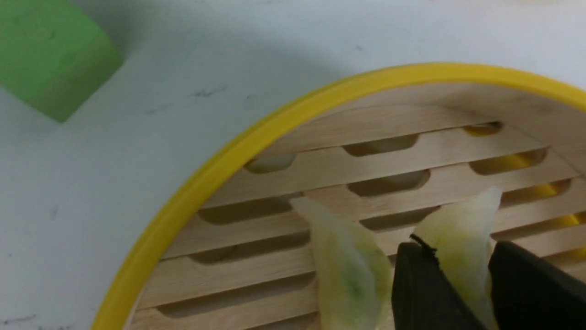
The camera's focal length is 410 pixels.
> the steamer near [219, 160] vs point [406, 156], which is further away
point [406, 156]
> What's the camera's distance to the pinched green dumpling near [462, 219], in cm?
12.6
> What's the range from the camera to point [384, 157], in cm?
15.7
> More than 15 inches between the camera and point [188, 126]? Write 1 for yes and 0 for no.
0
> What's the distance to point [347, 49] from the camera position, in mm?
194
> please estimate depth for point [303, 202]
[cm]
14.9
